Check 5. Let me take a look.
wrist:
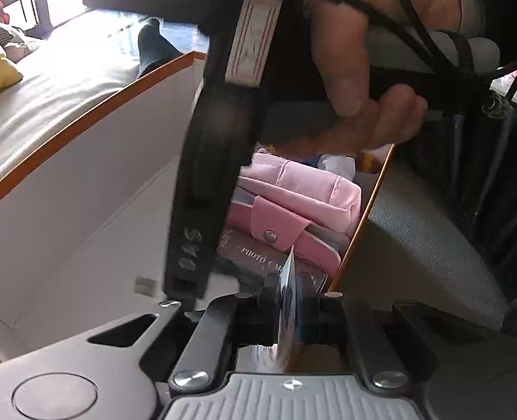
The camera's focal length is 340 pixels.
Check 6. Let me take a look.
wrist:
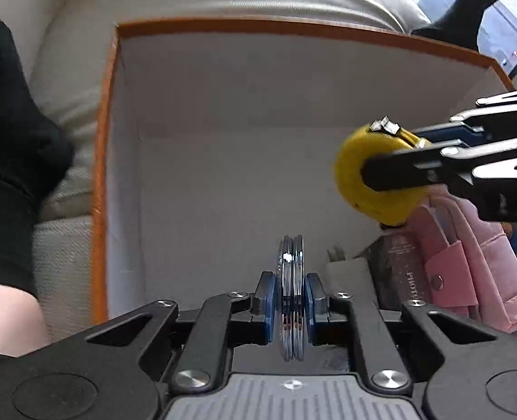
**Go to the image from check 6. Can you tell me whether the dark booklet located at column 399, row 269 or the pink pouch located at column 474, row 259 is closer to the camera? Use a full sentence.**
Comparing the dark booklet located at column 399, row 269 with the pink pouch located at column 474, row 259, the nearer to the camera is the pink pouch.

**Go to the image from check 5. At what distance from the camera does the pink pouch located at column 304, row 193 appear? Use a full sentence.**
The pink pouch located at column 304, row 193 is at a depth of 20.9 cm.

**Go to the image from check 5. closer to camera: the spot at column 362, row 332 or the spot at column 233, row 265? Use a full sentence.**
Checking the spot at column 362, row 332 against the spot at column 233, row 265, the one with less depth is the spot at column 362, row 332.

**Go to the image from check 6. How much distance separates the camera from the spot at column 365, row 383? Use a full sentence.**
The camera's distance to the spot at column 365, row 383 comes out to 6.0 cm.

